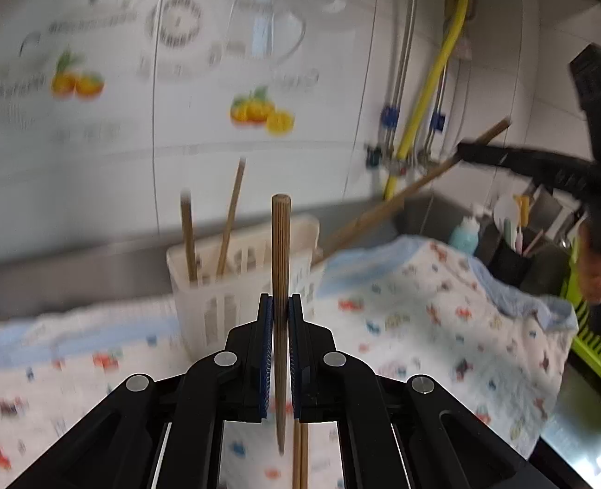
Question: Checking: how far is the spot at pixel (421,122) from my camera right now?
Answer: 513 mm

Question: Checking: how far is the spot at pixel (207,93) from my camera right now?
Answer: 300 mm

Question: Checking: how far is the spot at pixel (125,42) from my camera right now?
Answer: 208 mm

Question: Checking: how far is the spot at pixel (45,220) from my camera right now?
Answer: 251 mm

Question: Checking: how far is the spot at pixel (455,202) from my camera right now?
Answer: 641 mm

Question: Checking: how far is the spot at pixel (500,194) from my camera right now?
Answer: 554 mm

